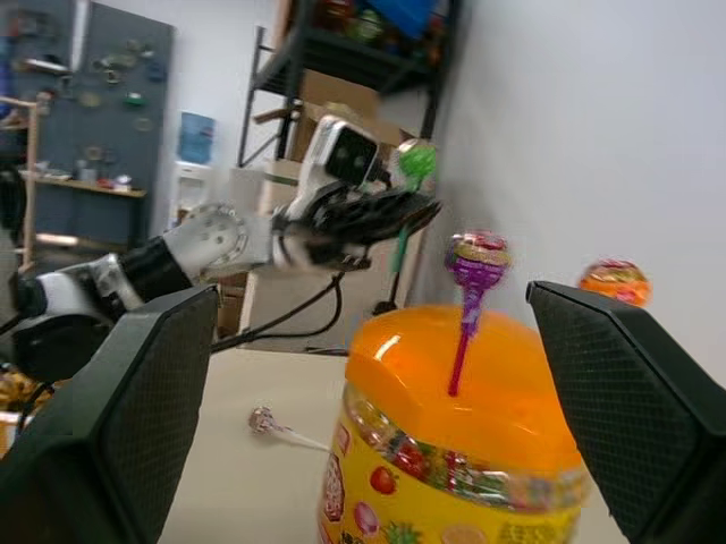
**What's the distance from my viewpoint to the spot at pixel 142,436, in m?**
Roughly 0.064 m.

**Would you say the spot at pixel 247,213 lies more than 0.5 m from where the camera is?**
No.

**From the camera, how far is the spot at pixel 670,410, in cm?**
Roughly 6.0 cm.

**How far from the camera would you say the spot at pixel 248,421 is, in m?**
Roughly 0.539 m.

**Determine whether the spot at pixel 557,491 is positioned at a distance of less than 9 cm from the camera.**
No.

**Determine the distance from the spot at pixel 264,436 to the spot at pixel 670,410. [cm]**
Roughly 50.7 cm.

